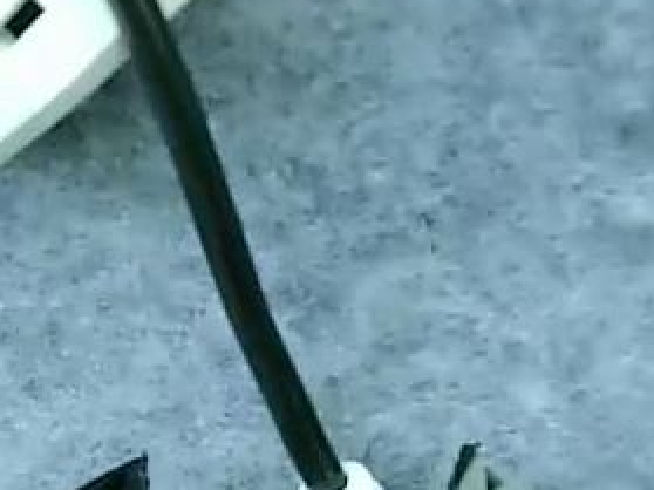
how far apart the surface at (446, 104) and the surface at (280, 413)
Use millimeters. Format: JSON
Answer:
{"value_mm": 38}
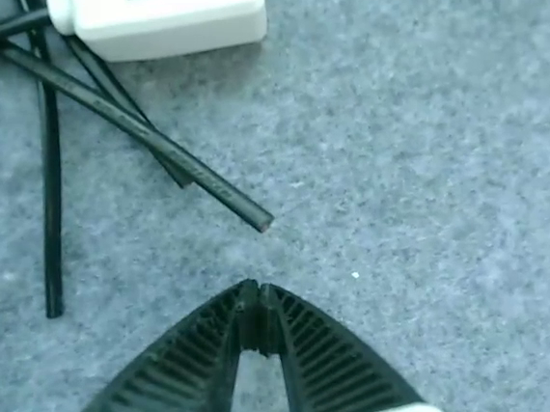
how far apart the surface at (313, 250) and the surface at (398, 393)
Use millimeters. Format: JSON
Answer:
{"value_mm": 58}
